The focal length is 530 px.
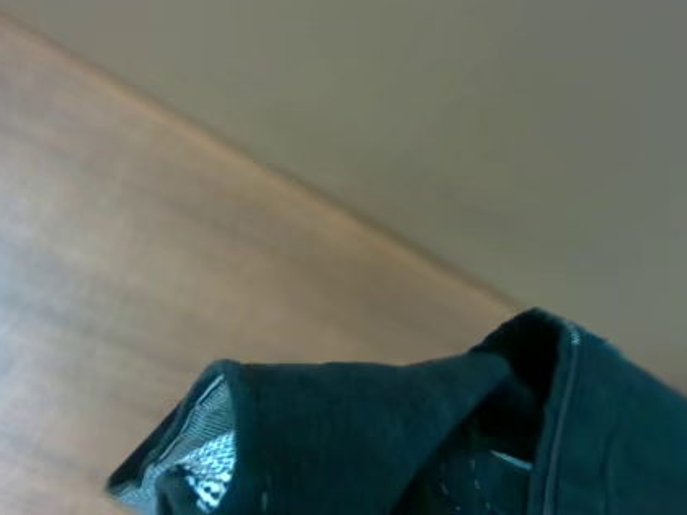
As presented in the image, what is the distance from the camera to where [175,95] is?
0.525m

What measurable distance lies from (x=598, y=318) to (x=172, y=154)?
50.5cm

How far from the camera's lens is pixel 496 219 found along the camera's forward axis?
1.726 feet

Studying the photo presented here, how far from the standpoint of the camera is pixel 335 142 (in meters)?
0.509

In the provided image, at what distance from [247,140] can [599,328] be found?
0.461 metres

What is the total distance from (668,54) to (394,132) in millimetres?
218

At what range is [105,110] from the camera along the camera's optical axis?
0.513m

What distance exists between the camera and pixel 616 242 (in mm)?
499

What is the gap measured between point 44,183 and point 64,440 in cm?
21.6

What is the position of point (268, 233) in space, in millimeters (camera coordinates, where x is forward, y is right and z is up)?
(530, -74, 24)

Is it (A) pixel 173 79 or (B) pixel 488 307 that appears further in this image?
(B) pixel 488 307

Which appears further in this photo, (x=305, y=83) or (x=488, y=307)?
(x=488, y=307)

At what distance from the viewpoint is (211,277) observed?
480 millimetres

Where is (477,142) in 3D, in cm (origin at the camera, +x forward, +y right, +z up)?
(45.5, 11.6, 10.0)

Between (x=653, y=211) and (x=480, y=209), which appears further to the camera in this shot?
(x=480, y=209)

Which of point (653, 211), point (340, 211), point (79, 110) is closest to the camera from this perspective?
point (653, 211)

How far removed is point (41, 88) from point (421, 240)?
15.95 inches

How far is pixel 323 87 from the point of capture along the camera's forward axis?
0.460m

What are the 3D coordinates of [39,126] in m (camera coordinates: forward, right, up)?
(0.476, -0.271, 0.118)

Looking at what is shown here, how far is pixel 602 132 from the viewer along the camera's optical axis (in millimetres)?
407

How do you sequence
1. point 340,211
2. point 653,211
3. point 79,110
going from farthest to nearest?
point 340,211
point 79,110
point 653,211

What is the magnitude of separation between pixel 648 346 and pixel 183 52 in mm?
604

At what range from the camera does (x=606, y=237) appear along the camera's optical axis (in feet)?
1.632
